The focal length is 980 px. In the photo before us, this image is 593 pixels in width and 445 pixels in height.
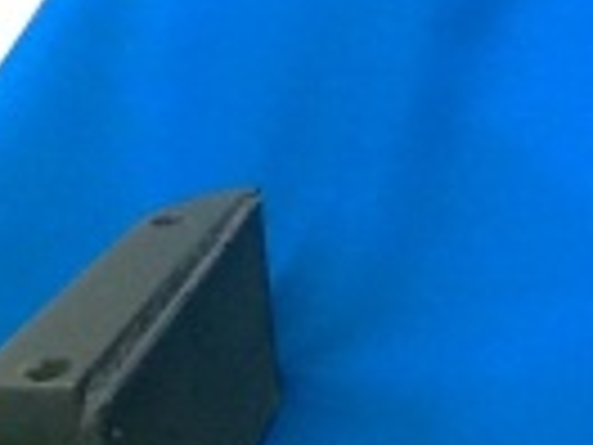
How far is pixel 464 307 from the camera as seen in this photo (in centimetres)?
9.5

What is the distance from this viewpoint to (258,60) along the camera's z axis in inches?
4.33

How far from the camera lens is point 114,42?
115 mm

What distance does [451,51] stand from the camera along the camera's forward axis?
105 millimetres

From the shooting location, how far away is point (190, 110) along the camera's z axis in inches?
4.33

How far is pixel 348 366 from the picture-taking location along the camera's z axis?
0.311ft

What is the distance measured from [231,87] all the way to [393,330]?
33mm

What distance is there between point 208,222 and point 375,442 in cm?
2.5

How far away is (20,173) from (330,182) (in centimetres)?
3.1

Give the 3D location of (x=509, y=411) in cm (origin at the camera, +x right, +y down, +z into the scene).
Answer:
(2.0, 1.8, 9.0)

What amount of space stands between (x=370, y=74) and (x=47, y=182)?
3.4cm

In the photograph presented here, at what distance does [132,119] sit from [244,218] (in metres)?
0.027

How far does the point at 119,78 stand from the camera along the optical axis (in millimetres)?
113

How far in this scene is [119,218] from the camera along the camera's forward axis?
0.346 ft

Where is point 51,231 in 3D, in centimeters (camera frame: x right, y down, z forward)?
(-2.3, 0.1, 10.5)

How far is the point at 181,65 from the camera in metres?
0.112

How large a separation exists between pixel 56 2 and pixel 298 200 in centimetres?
3.9

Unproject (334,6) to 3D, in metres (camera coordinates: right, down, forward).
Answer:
(0.004, -0.024, 0.110)
